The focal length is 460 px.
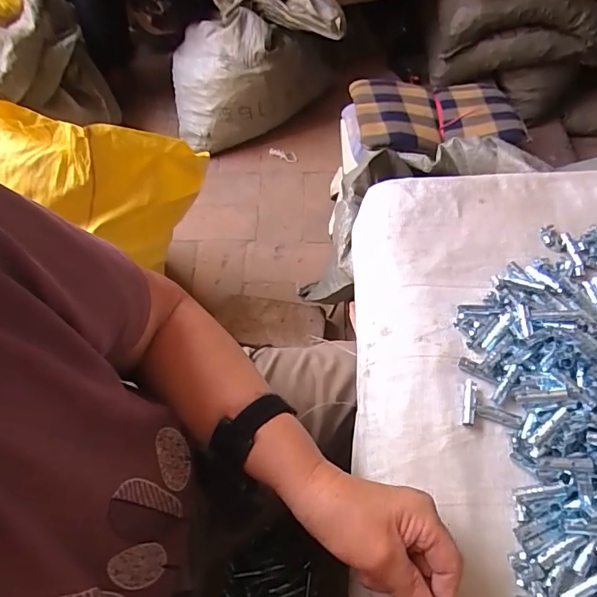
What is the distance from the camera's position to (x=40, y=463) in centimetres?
25.7

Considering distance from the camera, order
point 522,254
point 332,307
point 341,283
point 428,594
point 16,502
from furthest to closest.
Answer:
point 332,307, point 341,283, point 522,254, point 428,594, point 16,502

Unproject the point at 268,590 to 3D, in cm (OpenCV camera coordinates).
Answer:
(-4.3, 42.5, 68.7)

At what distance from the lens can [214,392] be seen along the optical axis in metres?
0.38

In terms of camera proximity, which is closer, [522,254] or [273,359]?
[522,254]

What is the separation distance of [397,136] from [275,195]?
39.0 cm

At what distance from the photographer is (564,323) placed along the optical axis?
0.42 m

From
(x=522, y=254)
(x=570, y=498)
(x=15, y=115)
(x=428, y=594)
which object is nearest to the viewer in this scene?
(x=428, y=594)

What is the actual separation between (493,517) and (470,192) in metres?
0.34

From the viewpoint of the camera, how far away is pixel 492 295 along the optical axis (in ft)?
1.54

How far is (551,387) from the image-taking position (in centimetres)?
39.7

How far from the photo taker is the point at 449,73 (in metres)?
1.31

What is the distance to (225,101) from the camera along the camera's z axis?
1.05 meters

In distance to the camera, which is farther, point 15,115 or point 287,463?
point 15,115

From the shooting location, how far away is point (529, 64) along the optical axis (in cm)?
126.6

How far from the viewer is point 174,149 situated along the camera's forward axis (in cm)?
66.7

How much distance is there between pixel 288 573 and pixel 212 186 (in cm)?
82.6

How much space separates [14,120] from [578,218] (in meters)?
0.72

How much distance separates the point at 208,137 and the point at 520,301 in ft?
2.90

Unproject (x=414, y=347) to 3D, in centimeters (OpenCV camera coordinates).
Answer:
(11.4, 4.8, 44.7)

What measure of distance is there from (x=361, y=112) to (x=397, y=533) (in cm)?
78.3

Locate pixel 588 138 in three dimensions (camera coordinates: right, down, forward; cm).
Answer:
(95.0, -52.4, 144.7)
